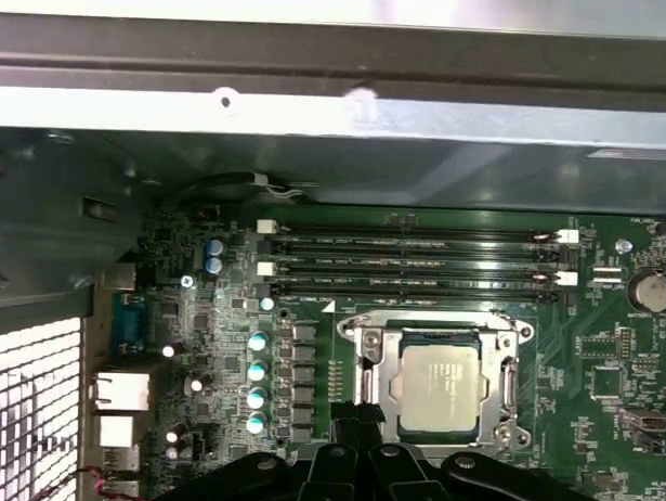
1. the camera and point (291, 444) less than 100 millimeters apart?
No.
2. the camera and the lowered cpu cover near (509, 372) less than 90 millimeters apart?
No.
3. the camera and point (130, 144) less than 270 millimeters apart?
Yes.
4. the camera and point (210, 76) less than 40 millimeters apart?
No.
